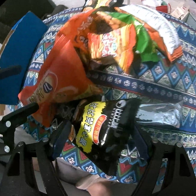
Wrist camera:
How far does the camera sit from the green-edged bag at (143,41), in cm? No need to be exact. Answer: 10 centimetres
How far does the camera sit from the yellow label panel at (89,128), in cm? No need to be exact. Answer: 10 centimetres
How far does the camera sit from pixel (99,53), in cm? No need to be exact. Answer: 12 centimetres
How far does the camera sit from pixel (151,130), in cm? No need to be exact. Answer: 13 centimetres
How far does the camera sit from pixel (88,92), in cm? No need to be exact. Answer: 13 centimetres
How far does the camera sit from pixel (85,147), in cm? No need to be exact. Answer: 10 centimetres
